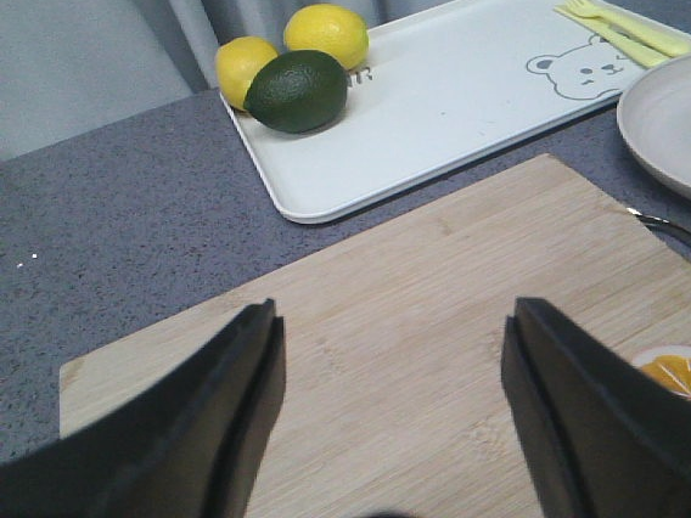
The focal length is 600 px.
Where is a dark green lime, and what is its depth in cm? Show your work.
Position in the image: (296, 95)
Edge pixels: (253, 79), (344, 102)
Apparent size = √((344 − 253)² + (102 − 79)²) = 94 px
Physical size ≈ 7.4 cm
Depth = focal length × physical size / apparent size = 600 × 7.4 / 94 = 47.2 cm
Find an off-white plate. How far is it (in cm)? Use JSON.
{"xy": [679, 113], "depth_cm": 43.9}
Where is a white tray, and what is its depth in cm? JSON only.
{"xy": [466, 77], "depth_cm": 53.8}
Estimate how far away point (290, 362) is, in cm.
31.0
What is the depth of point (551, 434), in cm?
9.5
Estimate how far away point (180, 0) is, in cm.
55.9
